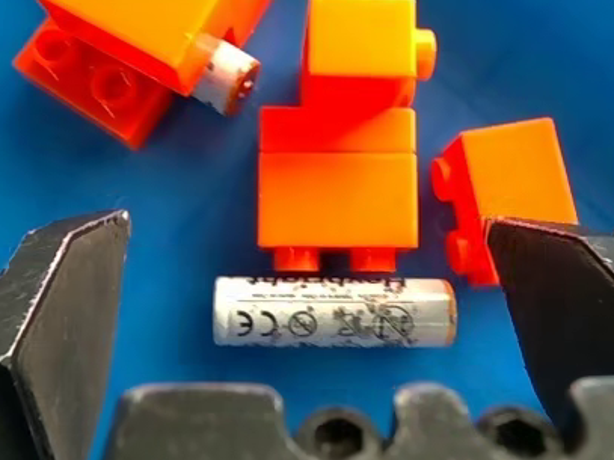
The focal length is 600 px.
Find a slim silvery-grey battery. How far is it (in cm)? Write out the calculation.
Location: (335, 311)
Endpoints: (213, 311), (456, 313)
Span in the image = sqrt((456 - 213)^2 + (313 - 311)^2) = 243 px
Physical span ≈ 4.7 cm
Depth = focal length * physical span / span in the image = 600 * 4.7 / 243 = 11.6 cm
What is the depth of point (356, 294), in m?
0.12
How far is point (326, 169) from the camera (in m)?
0.12
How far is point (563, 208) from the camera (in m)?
0.12
